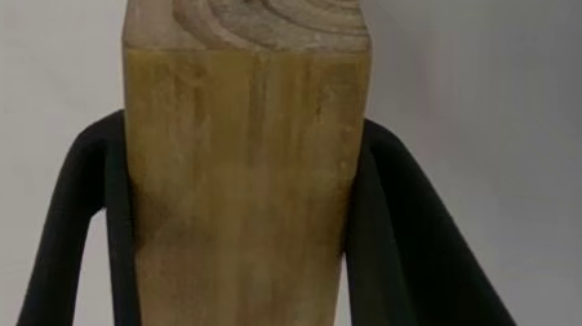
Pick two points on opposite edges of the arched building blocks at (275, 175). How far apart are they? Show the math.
True size: about 2.9 cm
Edge pixels: (129, 175), (354, 175)
Apparent size = 354 - 129 = 225 px
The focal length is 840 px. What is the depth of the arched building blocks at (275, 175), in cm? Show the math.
Distance = focal length * true size / apparent size = 840 * 2.9 / 225 = 10.8 cm
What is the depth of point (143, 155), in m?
0.107
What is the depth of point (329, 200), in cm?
10.9
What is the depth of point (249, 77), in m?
0.100
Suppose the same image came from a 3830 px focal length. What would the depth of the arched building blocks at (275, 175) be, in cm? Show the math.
Distance = focal length * true size / apparent size = 3830 * 2.9 / 225 = 49.4 cm
